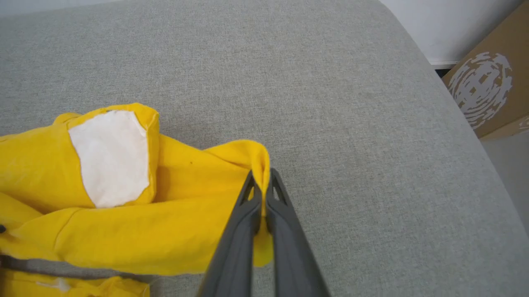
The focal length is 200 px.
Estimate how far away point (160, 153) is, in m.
0.13
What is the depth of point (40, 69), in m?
0.21
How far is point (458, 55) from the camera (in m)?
0.69
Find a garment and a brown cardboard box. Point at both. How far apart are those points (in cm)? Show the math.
Garment: pixel (149, 232), depth: about 10.9 cm
Brown cardboard box: pixel (487, 79), depth: about 52.8 cm
Offset across the image: about 72.1 cm
Depth offset = 52.8 - 10.9 = 41.9 cm
Distance = sqrt(offset across the image^2 + depth offset^2) = sqrt(72.1^2 + 41.9^2) = 83.4 cm
